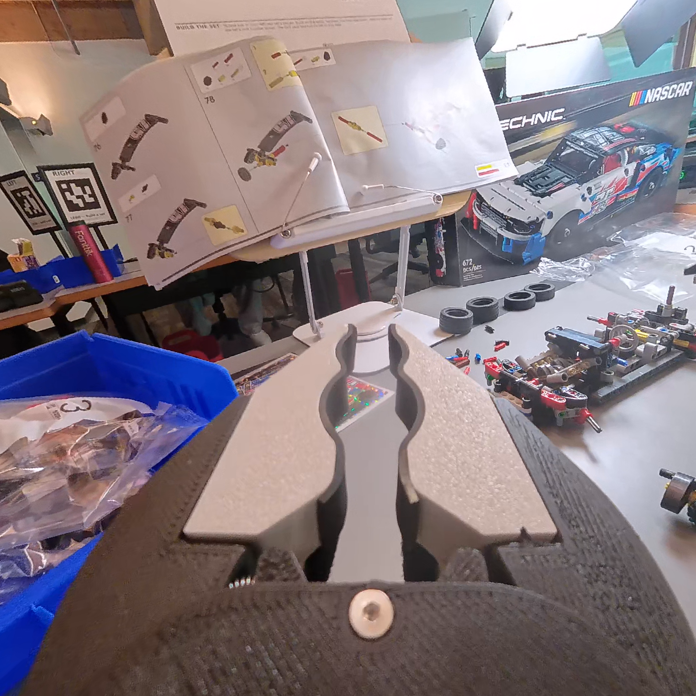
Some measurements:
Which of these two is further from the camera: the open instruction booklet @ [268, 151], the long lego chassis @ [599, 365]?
open instruction booklet
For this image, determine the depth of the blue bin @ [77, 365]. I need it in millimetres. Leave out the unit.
436
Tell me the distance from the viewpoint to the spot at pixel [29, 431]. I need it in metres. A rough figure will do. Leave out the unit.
0.28
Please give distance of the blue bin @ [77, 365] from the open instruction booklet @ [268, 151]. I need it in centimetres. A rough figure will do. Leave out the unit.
32
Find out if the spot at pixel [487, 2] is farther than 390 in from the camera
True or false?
False
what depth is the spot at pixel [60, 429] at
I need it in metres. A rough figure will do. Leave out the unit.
0.29
